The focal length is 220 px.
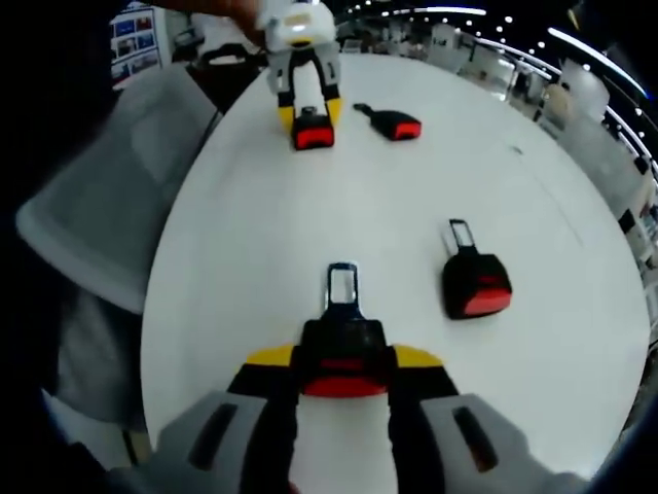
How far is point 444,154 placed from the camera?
0.255 metres

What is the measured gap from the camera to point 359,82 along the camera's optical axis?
1.555ft

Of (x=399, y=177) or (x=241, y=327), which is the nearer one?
(x=241, y=327)

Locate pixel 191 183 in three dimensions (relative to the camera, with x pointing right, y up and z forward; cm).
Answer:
(-19.1, 8.9, 22.8)

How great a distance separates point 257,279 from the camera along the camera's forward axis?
6.18 inches

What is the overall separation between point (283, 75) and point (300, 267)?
24.3 centimetres

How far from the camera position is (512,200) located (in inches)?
8.36

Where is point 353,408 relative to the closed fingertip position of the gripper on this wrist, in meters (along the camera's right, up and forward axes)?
(0.006, -0.035, -0.017)

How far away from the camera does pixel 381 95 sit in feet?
1.322

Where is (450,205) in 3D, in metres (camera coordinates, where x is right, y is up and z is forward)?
(0.117, 0.048, 0.200)

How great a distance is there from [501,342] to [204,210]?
1.003 feet

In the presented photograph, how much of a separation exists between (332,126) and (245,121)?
204mm

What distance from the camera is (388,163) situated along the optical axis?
0.773 ft

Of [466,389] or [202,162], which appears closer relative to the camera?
[466,389]

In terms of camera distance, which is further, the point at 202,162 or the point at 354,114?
the point at 354,114

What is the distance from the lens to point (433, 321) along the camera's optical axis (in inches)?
5.44

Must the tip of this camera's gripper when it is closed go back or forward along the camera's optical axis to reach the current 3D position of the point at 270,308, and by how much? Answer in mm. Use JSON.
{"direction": "forward", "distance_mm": 20}

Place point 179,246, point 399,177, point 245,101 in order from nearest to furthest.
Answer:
1. point 179,246
2. point 399,177
3. point 245,101

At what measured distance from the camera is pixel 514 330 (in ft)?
0.418

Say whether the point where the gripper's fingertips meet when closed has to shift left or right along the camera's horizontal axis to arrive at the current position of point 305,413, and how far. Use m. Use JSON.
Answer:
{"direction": "left", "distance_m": 0.024}

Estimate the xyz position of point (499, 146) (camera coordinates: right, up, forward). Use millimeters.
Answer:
(317, 206, 300)

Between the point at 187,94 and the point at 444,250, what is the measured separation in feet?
1.694

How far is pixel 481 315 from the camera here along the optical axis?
5.20 inches

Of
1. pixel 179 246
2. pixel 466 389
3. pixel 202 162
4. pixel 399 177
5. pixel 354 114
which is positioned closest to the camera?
pixel 466 389

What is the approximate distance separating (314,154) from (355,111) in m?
0.168

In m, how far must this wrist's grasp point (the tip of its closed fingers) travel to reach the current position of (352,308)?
0.028

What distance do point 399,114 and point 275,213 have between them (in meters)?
0.231
